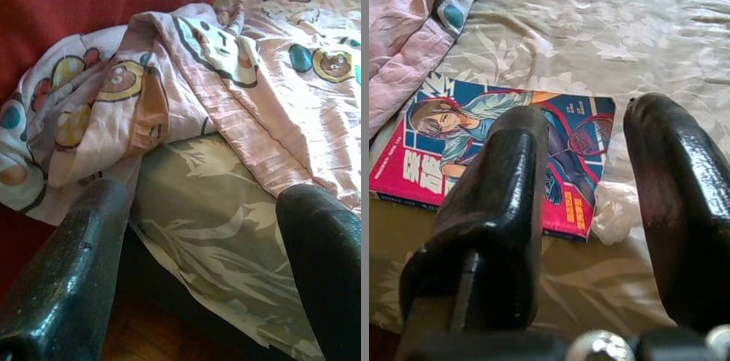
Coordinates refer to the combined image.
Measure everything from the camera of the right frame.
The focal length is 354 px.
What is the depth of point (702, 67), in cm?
42.5
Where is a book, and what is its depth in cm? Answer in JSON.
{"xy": [471, 122], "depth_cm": 34.9}
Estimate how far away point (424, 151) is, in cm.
32.8
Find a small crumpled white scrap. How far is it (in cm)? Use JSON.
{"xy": [615, 213], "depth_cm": 30.1}
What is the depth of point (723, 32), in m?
0.466
